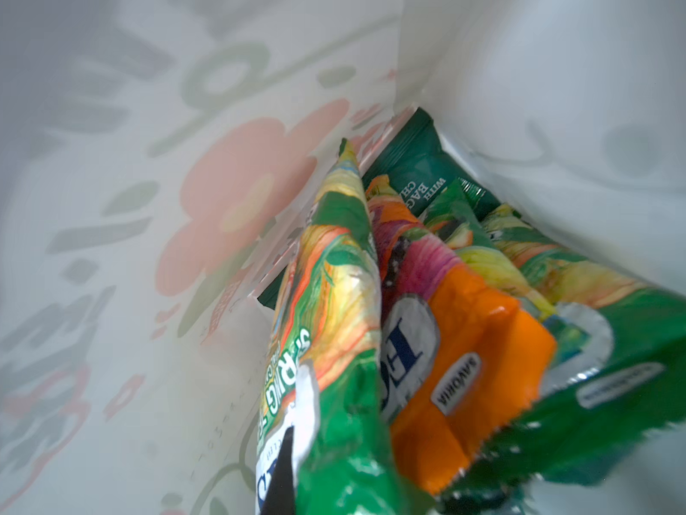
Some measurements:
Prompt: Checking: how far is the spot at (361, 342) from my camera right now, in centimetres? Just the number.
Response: 7.7

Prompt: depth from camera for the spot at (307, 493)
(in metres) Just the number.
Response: 0.060

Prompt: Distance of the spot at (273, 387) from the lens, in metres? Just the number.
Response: 0.098

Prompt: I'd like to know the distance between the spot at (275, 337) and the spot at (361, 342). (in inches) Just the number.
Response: 1.9

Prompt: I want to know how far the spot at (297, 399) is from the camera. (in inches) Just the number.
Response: 3.2

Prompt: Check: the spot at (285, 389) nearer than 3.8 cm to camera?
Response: no

